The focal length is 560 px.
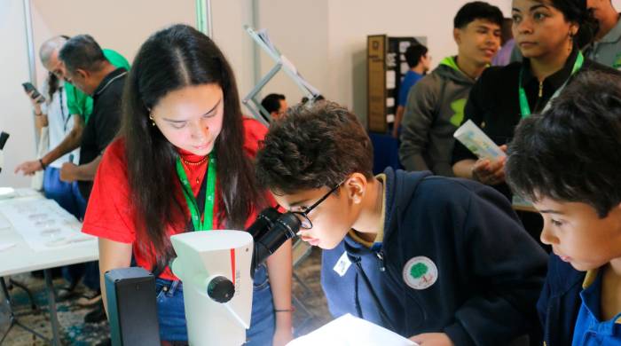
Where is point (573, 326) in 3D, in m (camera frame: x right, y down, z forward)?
(0.47, 0.27, 0.99)

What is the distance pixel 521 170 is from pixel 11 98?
448cm

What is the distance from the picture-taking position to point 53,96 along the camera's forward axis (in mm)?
3783

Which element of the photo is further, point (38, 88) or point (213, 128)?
point (38, 88)

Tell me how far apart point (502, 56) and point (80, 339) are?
303 cm

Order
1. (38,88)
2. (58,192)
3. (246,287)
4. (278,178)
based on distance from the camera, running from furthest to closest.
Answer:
(38,88) → (58,192) → (278,178) → (246,287)

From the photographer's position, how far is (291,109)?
1.19 meters

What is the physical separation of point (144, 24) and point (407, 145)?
2945 mm

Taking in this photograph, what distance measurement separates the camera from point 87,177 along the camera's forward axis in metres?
2.90

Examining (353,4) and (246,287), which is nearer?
(246,287)

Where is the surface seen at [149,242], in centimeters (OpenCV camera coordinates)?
(-37, 16, 127)

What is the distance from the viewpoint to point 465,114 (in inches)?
79.3

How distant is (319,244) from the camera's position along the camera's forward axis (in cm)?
114

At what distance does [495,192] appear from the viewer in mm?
1190

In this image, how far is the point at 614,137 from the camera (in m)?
0.74

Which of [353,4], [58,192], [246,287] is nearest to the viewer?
[246,287]

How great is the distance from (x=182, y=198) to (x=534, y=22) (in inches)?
46.6

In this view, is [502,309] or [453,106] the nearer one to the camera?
[502,309]

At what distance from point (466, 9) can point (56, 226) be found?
2.18 meters

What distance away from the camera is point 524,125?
861mm

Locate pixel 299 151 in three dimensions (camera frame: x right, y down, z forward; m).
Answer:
(-0.02, -0.04, 1.09)

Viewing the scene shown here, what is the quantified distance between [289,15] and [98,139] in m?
2.64

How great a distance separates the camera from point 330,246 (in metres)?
1.15
